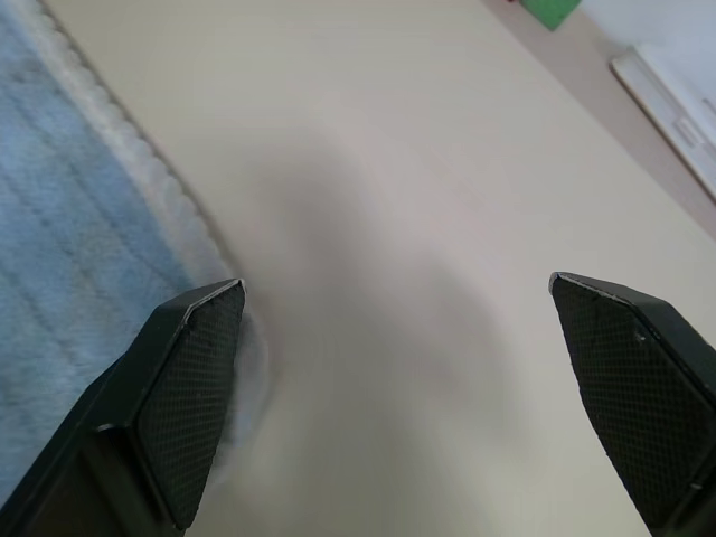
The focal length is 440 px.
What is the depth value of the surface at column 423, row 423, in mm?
128 millimetres.
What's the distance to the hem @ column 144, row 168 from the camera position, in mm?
120 millimetres.
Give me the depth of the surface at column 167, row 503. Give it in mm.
62 millimetres.
